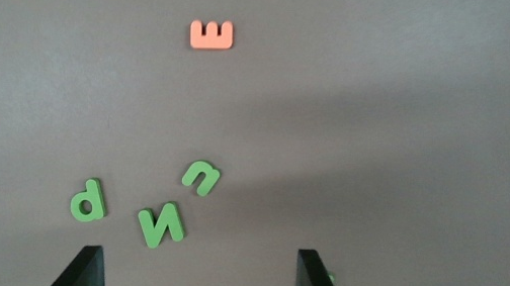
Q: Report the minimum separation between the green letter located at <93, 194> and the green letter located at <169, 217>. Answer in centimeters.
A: approx. 2.6 centimeters
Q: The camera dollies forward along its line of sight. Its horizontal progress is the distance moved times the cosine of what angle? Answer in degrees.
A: approx. 80 degrees
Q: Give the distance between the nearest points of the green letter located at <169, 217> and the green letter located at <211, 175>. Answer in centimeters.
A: approx. 1.6 centimeters
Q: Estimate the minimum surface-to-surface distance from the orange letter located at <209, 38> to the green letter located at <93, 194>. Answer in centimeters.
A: approx. 12.7 centimeters
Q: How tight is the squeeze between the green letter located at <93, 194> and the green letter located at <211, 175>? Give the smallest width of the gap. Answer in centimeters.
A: approx. 6.4 centimeters
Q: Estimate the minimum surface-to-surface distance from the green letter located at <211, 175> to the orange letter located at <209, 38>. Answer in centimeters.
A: approx. 8.7 centimeters
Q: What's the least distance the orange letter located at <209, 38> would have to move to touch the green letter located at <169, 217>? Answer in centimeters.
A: approx. 12.1 centimeters
